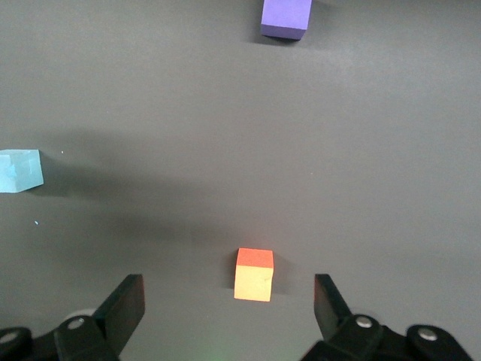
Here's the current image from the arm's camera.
Input: If the image is turned a quarter turn counterclockwise, does the light blue block seen at (20, 168) end up higher or lower than the purple block seen at (284, 16)?
Output: Lower.
Input: If every pixel's x were replaced by width minus x, which side would the light blue block seen at (20, 168) land on, left or right?
Output: Right.
